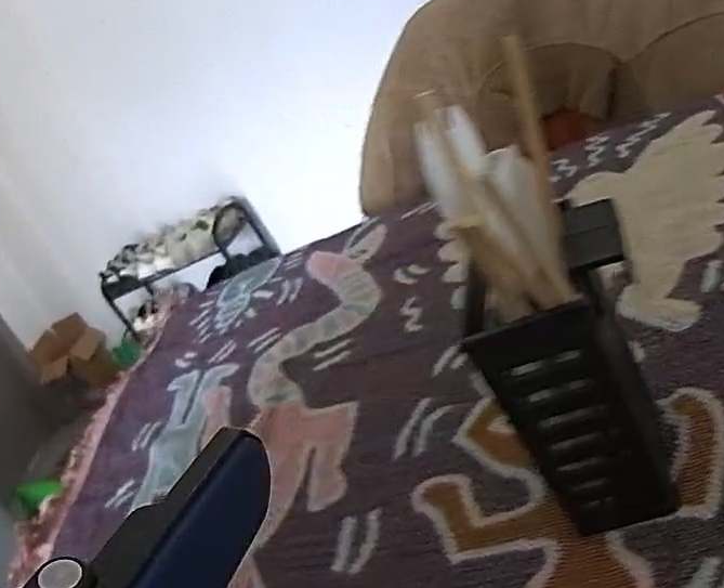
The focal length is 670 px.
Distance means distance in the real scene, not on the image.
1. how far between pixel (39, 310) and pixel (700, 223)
The distance separating pixel (39, 310) and pixel (700, 223) is roughly 297 cm.
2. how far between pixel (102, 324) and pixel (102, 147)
The distance separating pixel (102, 324) and pixel (102, 147) is roughly 85 cm.
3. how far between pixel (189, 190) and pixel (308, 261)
The distance separating pixel (189, 190) and pixel (308, 261) is roughly 166 cm.
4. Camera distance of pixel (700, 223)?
Along the camera's viewing axis, pixel (700, 223) is 39 cm out.
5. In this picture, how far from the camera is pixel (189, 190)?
The z-distance from the camera to pixel (189, 190) is 223 cm.
